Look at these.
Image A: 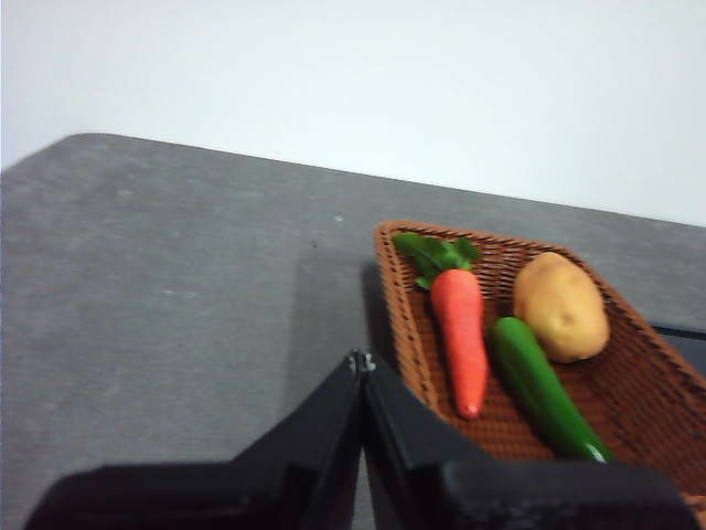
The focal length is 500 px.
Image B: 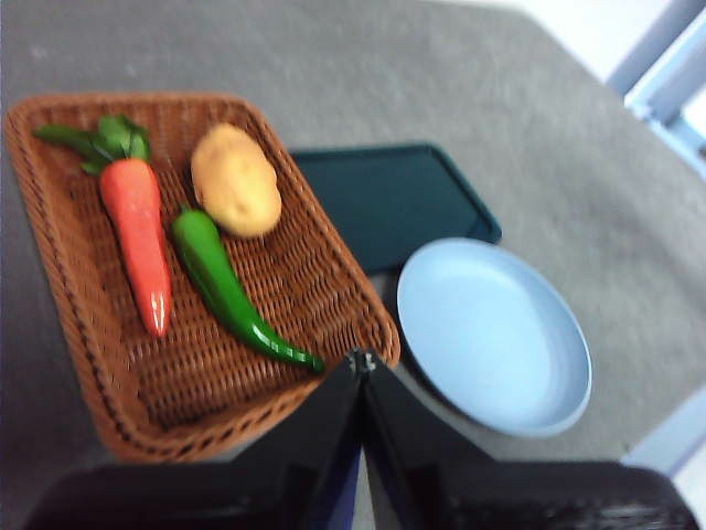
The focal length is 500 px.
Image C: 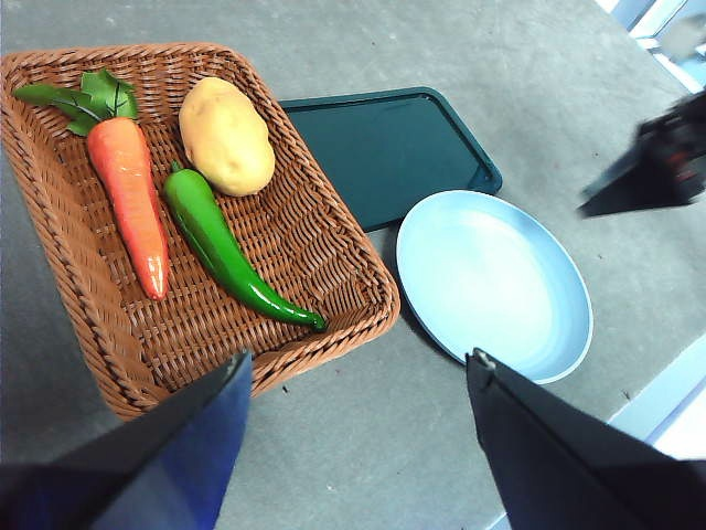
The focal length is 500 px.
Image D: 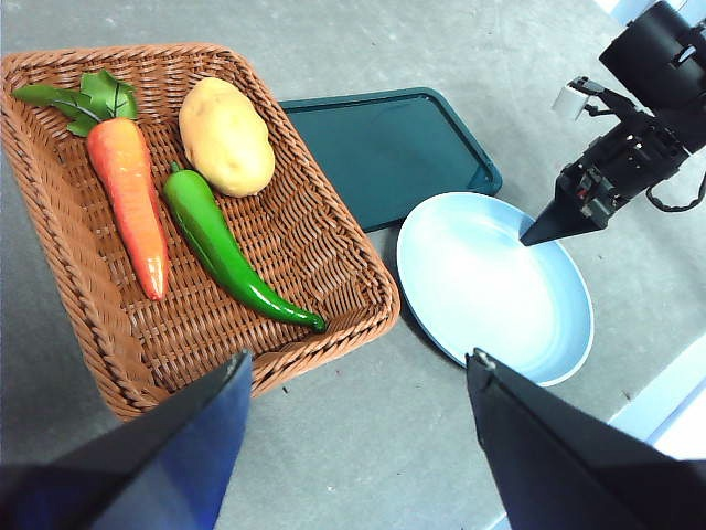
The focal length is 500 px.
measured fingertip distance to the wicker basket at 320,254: 26 cm
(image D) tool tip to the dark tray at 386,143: 43 cm
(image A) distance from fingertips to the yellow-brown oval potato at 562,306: 27 cm
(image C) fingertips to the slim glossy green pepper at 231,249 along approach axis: 22 cm
